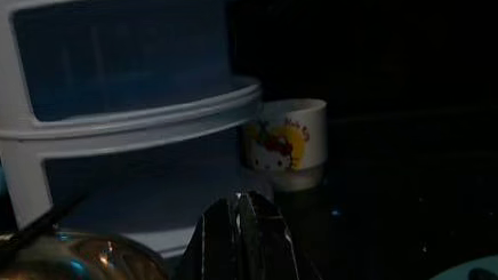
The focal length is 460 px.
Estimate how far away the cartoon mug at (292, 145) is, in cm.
46.0
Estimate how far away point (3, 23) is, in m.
0.311
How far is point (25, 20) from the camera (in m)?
0.316
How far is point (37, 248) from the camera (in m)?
0.216
